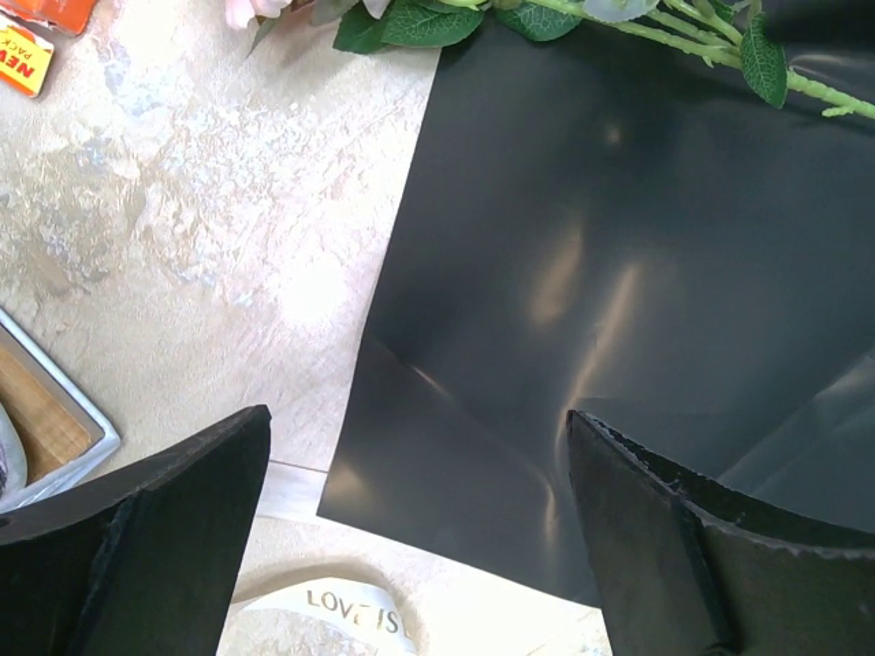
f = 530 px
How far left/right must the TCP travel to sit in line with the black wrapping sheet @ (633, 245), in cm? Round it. Just about 9 cm to the right.
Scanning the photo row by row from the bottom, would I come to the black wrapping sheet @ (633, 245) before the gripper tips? No.
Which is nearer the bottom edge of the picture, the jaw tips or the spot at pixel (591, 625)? The spot at pixel (591, 625) is nearer the bottom of the picture than the jaw tips.
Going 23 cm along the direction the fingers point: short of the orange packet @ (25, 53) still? No
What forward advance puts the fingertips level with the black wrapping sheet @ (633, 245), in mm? 109 mm from the fingertips.
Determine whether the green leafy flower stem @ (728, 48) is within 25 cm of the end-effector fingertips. Yes
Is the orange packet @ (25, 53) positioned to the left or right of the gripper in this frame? Going by the photo, left.
